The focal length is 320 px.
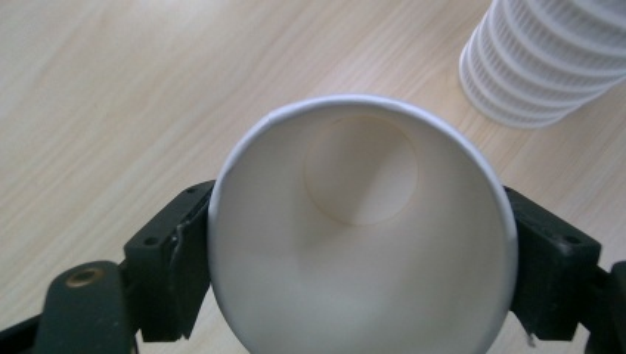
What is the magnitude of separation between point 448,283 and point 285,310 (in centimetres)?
4.4

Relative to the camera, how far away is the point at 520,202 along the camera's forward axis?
7.5 cm

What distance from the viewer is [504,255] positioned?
0.223ft

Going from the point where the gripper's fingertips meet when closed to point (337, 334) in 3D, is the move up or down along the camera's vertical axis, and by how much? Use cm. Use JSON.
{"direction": "down", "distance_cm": 3.6}

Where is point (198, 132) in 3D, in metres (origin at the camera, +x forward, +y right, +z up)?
(0.220, -0.079, 0.031)

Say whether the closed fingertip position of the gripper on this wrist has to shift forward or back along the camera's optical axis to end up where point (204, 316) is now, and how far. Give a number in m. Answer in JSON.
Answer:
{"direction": "forward", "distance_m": 0.079}

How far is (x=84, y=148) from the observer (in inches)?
8.73

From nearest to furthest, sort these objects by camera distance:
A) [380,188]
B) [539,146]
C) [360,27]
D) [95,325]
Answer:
[95,325]
[380,188]
[539,146]
[360,27]

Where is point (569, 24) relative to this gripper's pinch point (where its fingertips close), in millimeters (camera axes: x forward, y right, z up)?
(17, 95, 70)

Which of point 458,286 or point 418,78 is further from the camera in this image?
point 418,78

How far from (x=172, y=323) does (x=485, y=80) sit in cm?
20.3

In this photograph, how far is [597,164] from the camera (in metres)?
0.20

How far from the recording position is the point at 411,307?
0.09m

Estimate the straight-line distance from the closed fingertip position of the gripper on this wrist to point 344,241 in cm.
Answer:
1.8

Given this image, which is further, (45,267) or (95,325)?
(45,267)

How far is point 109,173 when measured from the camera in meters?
0.22

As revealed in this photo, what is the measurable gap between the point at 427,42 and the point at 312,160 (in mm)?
155

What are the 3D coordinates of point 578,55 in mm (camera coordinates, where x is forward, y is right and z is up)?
(139, 116, 54)

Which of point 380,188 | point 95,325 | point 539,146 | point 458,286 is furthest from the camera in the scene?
point 539,146

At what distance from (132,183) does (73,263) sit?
62 mm

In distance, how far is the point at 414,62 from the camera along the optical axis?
22.1cm

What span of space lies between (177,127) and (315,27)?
122 millimetres

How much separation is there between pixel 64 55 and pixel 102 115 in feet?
0.21

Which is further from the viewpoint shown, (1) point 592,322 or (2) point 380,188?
(2) point 380,188

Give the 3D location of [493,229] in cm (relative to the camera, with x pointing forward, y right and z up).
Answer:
(7.1, 4.0, -1.2)

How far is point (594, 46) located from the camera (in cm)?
13.2

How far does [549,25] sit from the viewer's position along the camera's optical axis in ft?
0.45
